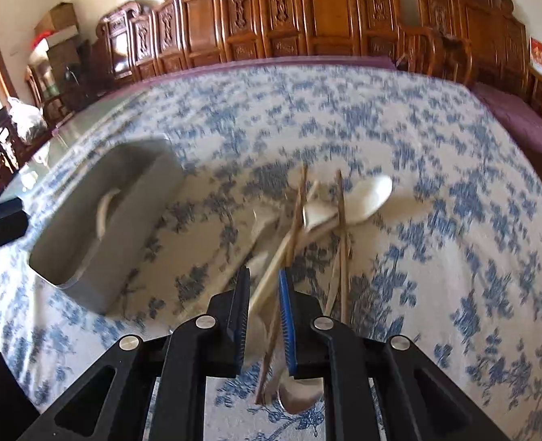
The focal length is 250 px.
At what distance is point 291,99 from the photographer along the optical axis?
41.3cm

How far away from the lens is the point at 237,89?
48.9cm

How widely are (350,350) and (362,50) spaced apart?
1286 mm

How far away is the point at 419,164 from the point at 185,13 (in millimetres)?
1511

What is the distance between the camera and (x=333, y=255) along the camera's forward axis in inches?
7.88

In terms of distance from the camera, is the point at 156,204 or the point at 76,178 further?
the point at 76,178

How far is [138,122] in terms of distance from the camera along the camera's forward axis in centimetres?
46.5

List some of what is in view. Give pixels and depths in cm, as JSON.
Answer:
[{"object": "counter", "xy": [426, 143], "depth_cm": 28.5}]

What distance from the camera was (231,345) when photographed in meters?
0.07

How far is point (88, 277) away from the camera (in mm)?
156

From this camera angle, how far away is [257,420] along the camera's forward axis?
123 millimetres

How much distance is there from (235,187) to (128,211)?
0.12 meters

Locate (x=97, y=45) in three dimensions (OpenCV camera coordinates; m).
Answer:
(-1.345, -1.350, 1.207)

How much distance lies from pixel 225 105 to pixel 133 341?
1.482 feet

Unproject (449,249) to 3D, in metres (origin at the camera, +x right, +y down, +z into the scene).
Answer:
(0.162, 0.027, 0.182)

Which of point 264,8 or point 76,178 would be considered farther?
point 264,8

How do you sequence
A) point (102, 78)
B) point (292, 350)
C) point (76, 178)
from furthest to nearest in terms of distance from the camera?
point (102, 78) > point (76, 178) > point (292, 350)

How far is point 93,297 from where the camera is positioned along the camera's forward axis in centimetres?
16.6
